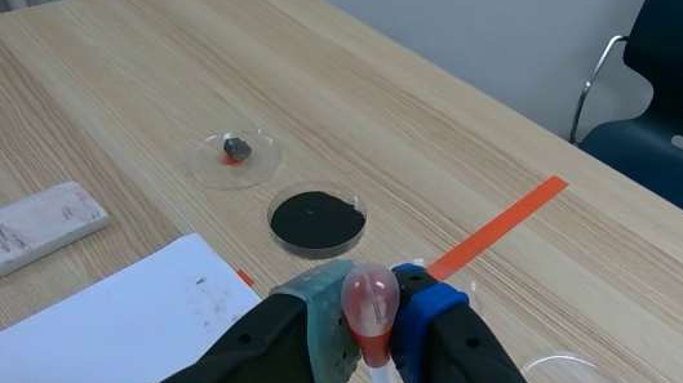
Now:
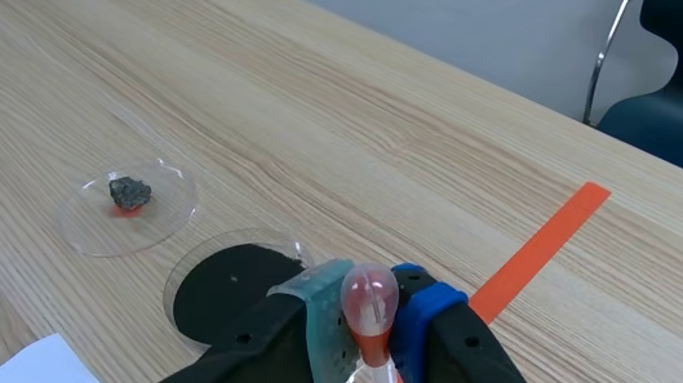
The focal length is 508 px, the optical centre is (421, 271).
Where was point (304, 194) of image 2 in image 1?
[356, 163]
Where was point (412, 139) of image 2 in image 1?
[433, 134]
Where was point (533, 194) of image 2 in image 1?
[515, 179]
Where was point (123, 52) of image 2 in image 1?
[218, 45]
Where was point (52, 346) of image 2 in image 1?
[193, 240]
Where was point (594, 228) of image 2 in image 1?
[553, 206]
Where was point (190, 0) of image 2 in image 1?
[267, 9]
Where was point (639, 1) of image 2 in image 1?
[623, 43]
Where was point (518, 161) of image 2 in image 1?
[507, 157]
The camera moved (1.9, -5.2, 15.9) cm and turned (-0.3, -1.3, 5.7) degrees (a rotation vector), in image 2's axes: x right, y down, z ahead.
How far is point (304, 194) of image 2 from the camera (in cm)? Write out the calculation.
Match in image 1: (356, 163)
Lens distortion: small
Corrected for the turn = (356, 163) rotated by (0.3, 1.3, -5.7) degrees = (357, 167)
Shift in x = 357 − 304 = 53 px
Pixels from centre = 357 − 421 = -64 px
Depth = (focal length × move right − pixels from centre × move ahead) ÷ shift = (508 × 1.9 − (-64) × 15.9) ÷ 53 = (965.2 − (-1017.6)) ÷ 53 = 1982.8 ÷ 53 = 37.4 cm
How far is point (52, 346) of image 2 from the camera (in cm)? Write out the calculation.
Match in image 1: (193, 240)
Lens distortion: too large to triangulate
Depth ≈ 28.1 cm
